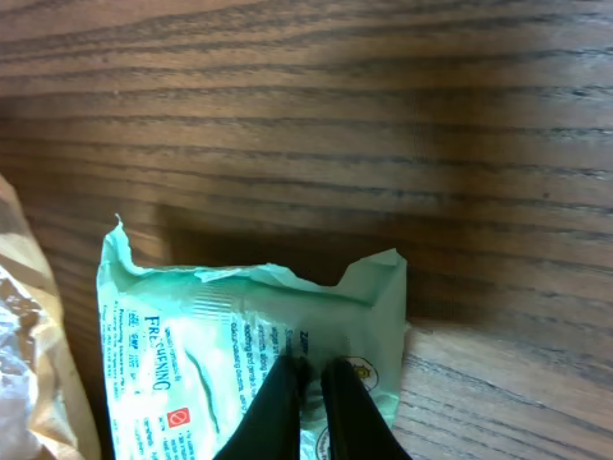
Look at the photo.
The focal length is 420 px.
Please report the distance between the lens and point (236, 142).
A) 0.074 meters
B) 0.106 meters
B

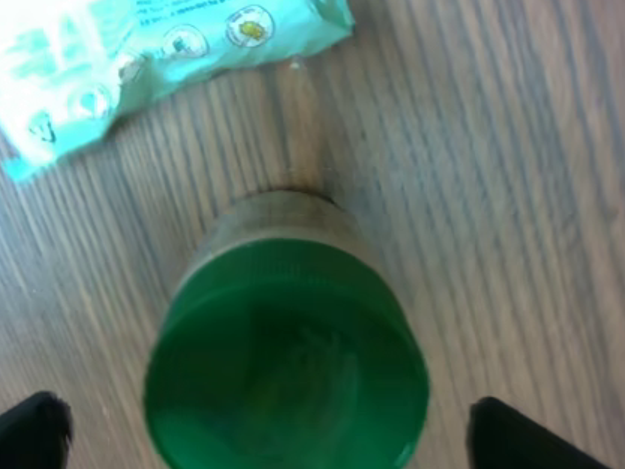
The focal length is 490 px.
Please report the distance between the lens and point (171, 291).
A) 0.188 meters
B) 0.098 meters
A

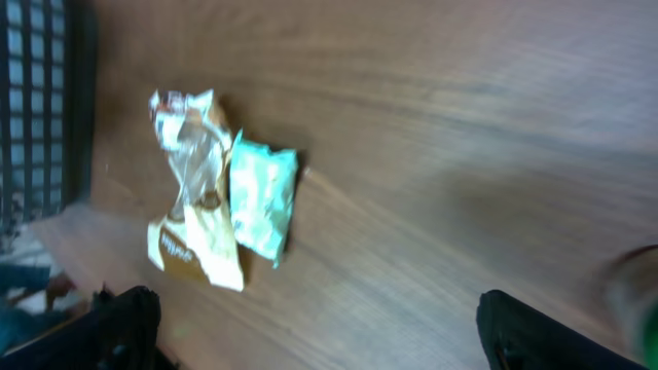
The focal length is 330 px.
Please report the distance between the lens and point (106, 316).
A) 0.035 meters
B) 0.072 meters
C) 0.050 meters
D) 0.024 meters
B

